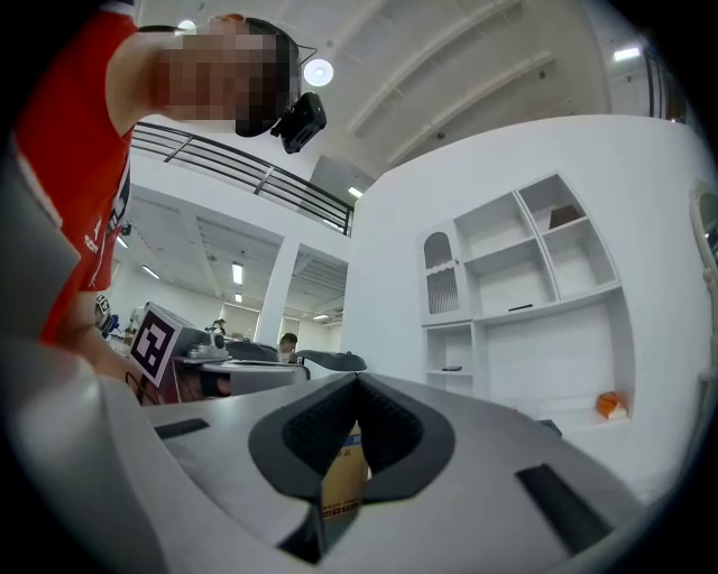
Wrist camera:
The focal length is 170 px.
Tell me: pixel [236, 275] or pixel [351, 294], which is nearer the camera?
pixel [351, 294]
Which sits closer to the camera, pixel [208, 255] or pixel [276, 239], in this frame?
pixel [276, 239]
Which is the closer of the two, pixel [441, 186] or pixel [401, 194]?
pixel [441, 186]
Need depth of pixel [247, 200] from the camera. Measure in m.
1.71 metres
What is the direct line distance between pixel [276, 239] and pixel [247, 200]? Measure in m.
0.62 metres
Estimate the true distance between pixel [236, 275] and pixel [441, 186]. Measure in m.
3.57 metres
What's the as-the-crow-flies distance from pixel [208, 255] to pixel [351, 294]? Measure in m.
3.03 metres
